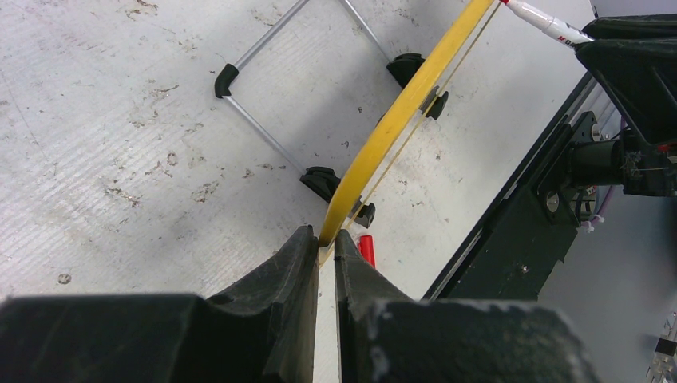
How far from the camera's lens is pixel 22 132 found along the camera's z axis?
0.202 metres

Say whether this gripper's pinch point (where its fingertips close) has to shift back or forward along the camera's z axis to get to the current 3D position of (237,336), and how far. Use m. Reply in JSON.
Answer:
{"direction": "back", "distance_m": 0.103}

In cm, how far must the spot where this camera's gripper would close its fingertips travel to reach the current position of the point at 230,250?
13.8

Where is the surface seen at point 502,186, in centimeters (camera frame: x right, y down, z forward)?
(20.7, -1.2, 43.0)

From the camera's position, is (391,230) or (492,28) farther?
(492,28)

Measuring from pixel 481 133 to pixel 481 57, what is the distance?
0.092m

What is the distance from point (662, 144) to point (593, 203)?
0.346m

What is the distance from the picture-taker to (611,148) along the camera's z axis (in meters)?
0.438

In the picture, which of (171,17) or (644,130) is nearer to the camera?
(644,130)

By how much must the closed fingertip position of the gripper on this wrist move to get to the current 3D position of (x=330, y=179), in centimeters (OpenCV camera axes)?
(0.0, -3.0, 14.0)

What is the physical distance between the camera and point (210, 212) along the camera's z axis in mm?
256

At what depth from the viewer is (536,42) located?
0.467 metres

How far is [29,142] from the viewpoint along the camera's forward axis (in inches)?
8.03

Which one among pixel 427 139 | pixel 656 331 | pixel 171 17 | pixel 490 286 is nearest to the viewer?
pixel 171 17

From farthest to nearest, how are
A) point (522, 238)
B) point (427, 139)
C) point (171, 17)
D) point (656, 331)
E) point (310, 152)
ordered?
point (656, 331) > point (522, 238) > point (427, 139) > point (310, 152) > point (171, 17)

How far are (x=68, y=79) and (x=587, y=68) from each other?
32.2 centimetres

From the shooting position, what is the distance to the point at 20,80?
7.95 inches

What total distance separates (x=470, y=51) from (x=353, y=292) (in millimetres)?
403

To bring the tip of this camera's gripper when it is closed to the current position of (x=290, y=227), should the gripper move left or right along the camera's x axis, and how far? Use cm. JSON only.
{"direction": "left", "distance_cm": 3.3}

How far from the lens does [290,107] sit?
0.286 m

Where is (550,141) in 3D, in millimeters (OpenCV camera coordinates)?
(298, -76, 477)

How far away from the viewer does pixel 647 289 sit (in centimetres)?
64.3

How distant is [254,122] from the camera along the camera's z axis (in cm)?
26.9

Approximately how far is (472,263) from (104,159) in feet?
1.213

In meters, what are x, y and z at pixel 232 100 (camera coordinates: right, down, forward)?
(-0.079, -0.072, 0.262)

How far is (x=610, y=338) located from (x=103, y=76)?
2.524 ft
